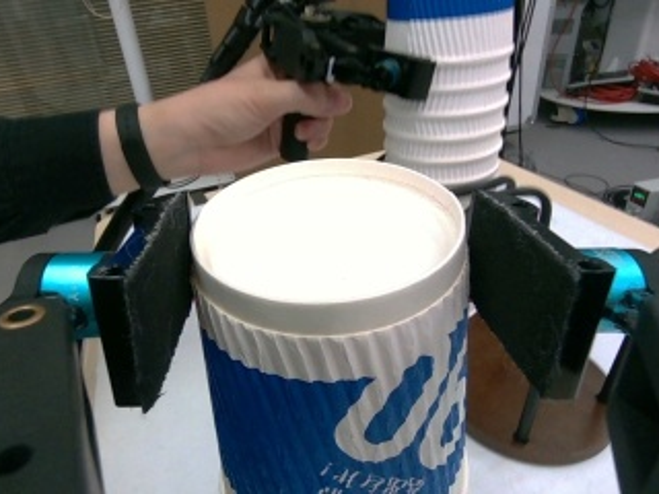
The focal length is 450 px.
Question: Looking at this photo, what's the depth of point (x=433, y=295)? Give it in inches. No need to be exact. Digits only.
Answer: 3

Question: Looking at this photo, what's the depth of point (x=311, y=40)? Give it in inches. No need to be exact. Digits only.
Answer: 10

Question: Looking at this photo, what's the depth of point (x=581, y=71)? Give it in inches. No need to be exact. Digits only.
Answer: 108

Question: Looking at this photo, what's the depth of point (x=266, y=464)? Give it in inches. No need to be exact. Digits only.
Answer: 4

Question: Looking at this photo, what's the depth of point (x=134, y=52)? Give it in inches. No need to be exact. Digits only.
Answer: 74

